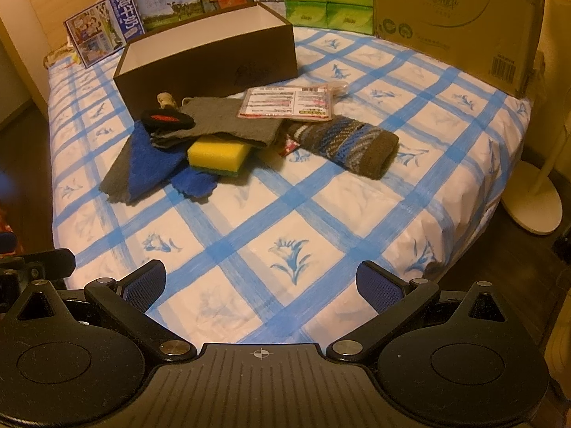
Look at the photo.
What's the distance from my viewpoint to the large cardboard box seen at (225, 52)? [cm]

47.8 cm.

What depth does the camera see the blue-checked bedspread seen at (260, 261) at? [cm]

31.6 cm.

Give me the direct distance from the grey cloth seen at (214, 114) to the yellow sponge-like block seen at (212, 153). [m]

0.091 m.

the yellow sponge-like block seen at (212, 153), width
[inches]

1.7 in.

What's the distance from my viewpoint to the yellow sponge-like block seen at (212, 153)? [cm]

37.6 cm.

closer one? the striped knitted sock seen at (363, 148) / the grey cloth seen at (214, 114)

The striped knitted sock.

